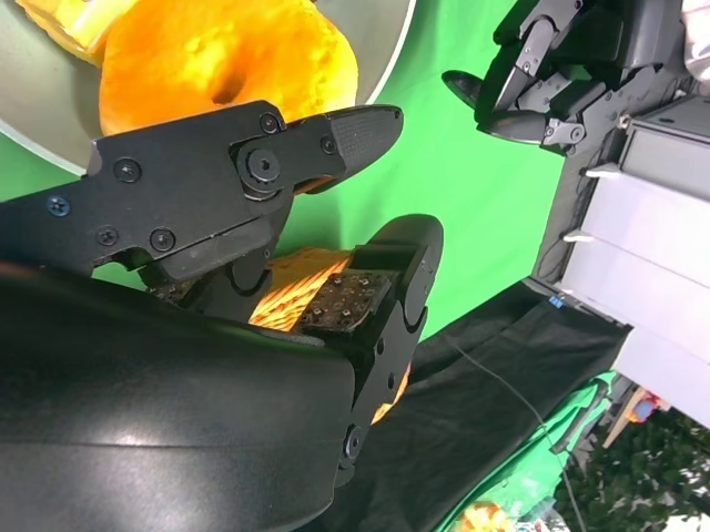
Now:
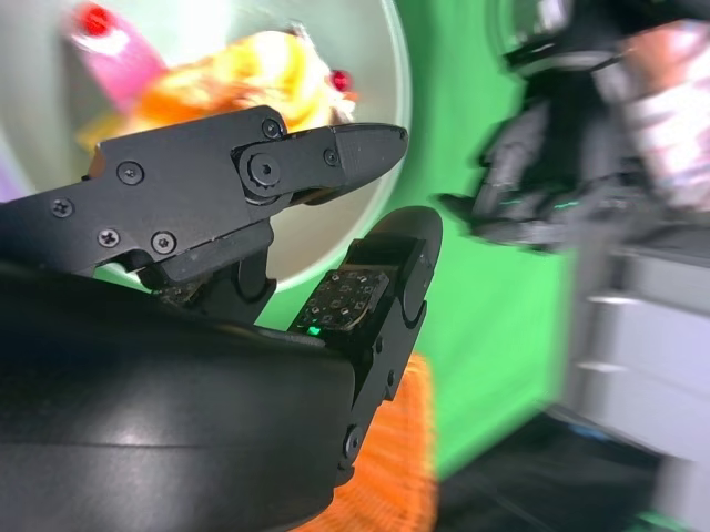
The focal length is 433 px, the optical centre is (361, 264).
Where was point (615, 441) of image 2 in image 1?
[583, 312]
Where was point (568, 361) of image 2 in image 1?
[557, 235]
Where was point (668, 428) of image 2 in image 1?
[632, 298]
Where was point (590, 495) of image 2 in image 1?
[552, 358]
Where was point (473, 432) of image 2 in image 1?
[454, 306]
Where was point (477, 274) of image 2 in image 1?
[477, 153]
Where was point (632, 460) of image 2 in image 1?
[596, 329]
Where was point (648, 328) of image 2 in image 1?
[637, 206]
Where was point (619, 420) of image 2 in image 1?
[590, 289]
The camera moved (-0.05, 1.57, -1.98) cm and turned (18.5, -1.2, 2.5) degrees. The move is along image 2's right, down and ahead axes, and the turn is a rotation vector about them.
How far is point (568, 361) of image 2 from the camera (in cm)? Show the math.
Match in image 1: (557, 235)
Lens distortion: small
With the camera's turn undone = (557, 235) rotated by (-18.5, 1.2, -2.5) degrees = (575, 368)
Parallax in x = 575 - 568 = 7 px, too small to triangulate
Depth by eye ≈ 232.9 cm
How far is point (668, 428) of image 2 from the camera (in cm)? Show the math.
Match in image 1: (632, 298)
Lens distortion: small
With the camera's turn undone = (632, 298) rotated by (-18.5, 1.2, -2.5) degrees = (671, 435)
Parallax in y = 435 - 428 = 7 px, too small to triangulate
Depth by eye ≈ 213.7 cm
